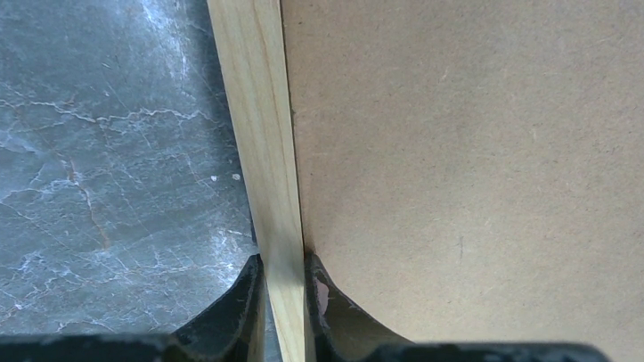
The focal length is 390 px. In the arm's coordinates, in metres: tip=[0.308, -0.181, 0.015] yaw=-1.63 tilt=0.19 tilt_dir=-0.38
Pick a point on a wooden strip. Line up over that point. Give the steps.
Wooden strip: at (246, 20)
Going straight down, the gripper lands at: (285, 263)
Gap right in the picture: about -0.009 m
Gap up in the picture: about 0.088 m
Picture right, in the arm's axes = (cos(yaw), sin(yaw)) = (cos(-1.63), sin(-1.63)) = (-0.059, -0.998)
Picture up, in the arm's axes = (-sin(yaw), cos(yaw)) = (0.998, -0.059)
Move = gap right * picture right + gap up * picture up = -0.009 * (-0.059, -0.998) + 0.088 * (0.998, -0.059) = (0.088, 0.004) m
Target = tip + move = (0.308, -0.181) + (0.088, 0.004) = (0.396, -0.177) m
Distance to move = sqrt(0.088^2 + 0.004^2) = 0.088 m
Lined up before the move (within 0.02 m)? 0.088 >= 0.02, so no
